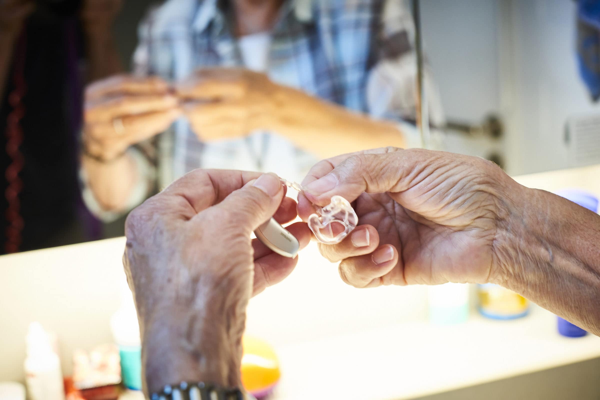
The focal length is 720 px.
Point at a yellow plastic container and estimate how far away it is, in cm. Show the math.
Position in the image: (501, 303)
Edge pixels: (477, 295), (528, 311)
Size in pixels = √((528 − 477)² + (311 − 295)²) = 53 px
Actual size ≈ 7.0 cm
Distance = focal length × actual size ÷ size in pixels = 720 × 7.0 ÷ 53 = 95.1 cm
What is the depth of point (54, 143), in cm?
75.2
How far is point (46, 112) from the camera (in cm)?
74.6
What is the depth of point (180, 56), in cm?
78.0
